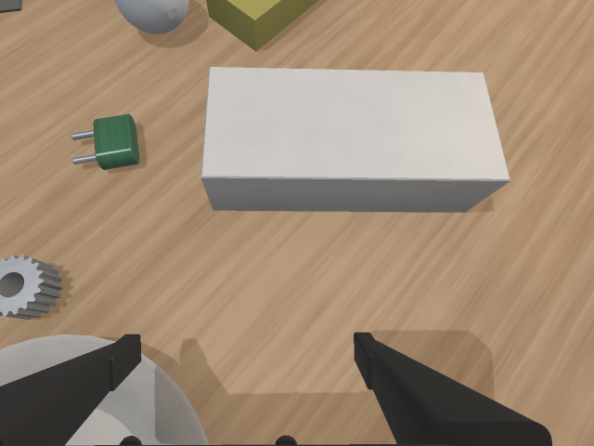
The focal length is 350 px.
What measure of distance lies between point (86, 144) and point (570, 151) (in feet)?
1.132

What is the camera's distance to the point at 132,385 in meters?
0.178

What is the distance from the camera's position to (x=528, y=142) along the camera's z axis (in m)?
0.268

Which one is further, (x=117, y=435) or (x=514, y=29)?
(x=514, y=29)

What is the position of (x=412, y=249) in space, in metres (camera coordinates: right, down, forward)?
(0.074, 0.017, 0.232)

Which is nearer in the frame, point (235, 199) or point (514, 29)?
point (235, 199)

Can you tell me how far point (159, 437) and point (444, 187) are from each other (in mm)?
202

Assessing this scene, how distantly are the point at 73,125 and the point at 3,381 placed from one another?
165mm

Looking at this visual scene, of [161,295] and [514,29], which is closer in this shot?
[161,295]

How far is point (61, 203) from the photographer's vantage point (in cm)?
22.2

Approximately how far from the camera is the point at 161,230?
222 millimetres

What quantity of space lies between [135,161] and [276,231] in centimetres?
10.3

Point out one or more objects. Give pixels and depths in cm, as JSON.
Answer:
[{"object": "plug", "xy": [111, 142], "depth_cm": 22.2}, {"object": "box", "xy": [349, 140], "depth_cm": 19.9}, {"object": "gear", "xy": [12, 282], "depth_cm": 19.2}]

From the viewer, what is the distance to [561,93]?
0.938 ft

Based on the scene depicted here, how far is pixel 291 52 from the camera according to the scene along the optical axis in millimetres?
279

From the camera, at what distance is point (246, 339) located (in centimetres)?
20.4

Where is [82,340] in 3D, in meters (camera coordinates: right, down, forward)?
(-0.111, 0.061, 0.176)

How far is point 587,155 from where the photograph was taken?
0.879 ft
